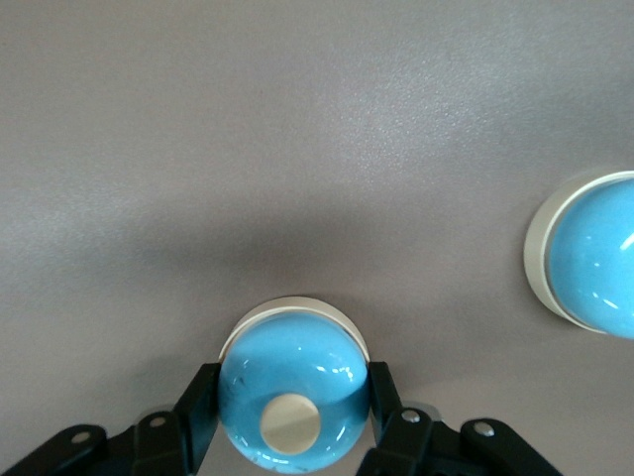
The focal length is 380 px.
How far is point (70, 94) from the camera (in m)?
0.153
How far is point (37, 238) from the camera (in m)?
0.163
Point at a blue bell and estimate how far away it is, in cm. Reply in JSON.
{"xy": [291, 396], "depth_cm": 12.1}
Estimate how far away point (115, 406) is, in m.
0.174
